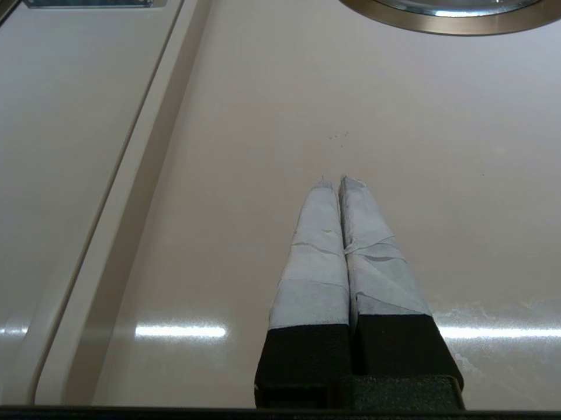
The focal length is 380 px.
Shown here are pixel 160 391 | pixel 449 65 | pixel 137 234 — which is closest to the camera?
pixel 160 391

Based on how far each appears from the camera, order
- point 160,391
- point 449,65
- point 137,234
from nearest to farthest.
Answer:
1. point 160,391
2. point 137,234
3. point 449,65

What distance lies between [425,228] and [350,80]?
163 mm

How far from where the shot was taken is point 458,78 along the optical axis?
32.2cm

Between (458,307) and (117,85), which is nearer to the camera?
(458,307)

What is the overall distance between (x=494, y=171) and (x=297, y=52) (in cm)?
21.3

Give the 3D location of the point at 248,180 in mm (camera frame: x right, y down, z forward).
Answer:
(-23, -21, 280)

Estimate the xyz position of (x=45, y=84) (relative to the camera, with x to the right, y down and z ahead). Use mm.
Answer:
(-229, -123, 384)

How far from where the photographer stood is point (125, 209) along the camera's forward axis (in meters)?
0.243

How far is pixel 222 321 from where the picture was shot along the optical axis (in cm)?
22.1

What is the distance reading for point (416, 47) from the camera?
354 millimetres

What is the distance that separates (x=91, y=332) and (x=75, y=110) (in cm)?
22.8

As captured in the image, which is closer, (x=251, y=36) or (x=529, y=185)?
(x=529, y=185)

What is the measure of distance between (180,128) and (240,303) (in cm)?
16.6

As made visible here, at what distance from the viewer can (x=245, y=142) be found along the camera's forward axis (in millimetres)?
304

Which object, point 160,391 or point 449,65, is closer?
point 160,391

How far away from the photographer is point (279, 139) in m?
0.302

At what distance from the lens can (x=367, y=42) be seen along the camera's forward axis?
0.367 meters

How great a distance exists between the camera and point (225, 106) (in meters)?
0.331

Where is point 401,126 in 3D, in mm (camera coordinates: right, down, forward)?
(96, -66, 296)

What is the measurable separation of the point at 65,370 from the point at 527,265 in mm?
259

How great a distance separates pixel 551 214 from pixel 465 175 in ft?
0.194

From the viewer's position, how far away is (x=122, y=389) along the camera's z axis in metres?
0.206
